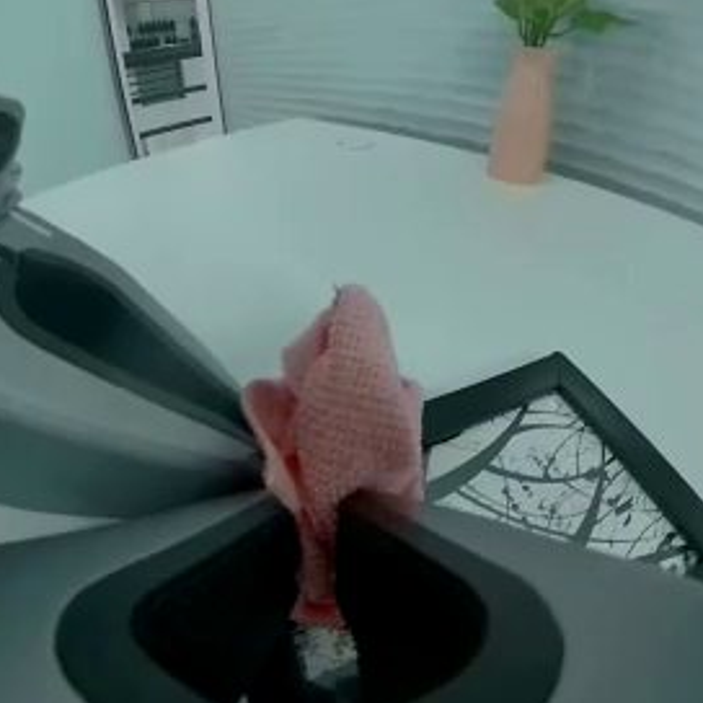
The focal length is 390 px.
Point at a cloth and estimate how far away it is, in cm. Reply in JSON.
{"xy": [334, 401], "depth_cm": 10.2}
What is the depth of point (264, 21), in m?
0.625
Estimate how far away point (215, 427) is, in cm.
10.6
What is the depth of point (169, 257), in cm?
26.7
